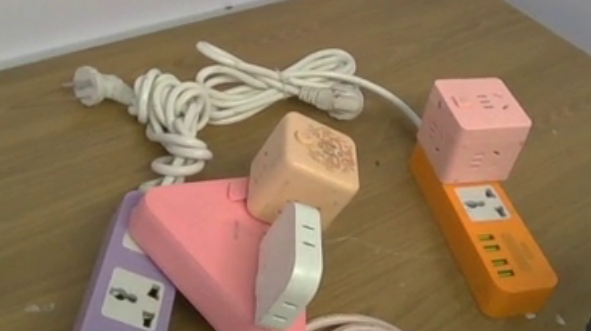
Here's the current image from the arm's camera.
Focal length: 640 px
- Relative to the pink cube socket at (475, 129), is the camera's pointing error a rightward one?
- No
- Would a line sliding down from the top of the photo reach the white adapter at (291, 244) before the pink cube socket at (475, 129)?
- No
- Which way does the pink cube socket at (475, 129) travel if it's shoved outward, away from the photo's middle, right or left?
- Right
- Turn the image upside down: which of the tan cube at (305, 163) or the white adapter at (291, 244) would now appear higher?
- The white adapter
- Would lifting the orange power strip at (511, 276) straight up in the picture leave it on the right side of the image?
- Yes
